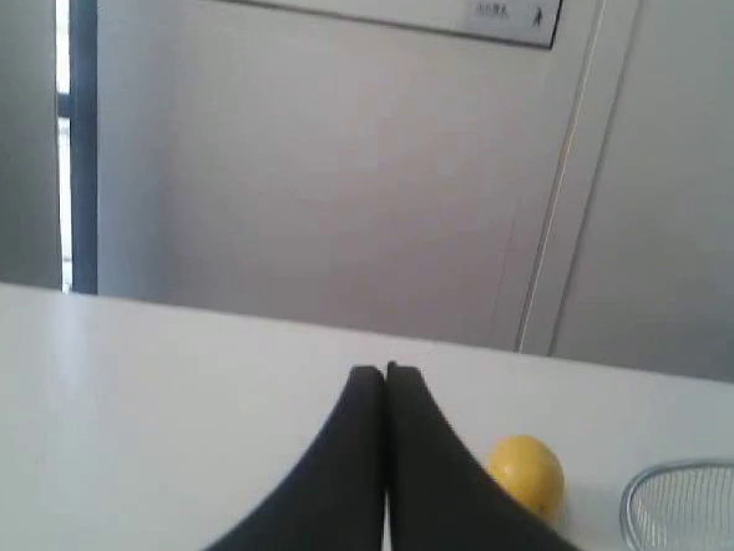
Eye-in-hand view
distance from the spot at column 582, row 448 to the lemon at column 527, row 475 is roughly 0.15 metres
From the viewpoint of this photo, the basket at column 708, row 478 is 0.46 metres away.
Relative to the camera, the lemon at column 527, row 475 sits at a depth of 0.45 metres.
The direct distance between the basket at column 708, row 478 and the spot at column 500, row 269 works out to 0.61 metres.
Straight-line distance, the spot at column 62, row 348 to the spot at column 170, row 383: 0.13 metres.
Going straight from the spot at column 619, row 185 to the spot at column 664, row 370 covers 0.35 metres.
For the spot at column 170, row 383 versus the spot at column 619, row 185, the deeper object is the spot at column 619, row 185.
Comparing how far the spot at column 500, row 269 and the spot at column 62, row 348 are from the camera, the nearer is the spot at column 62, row 348.
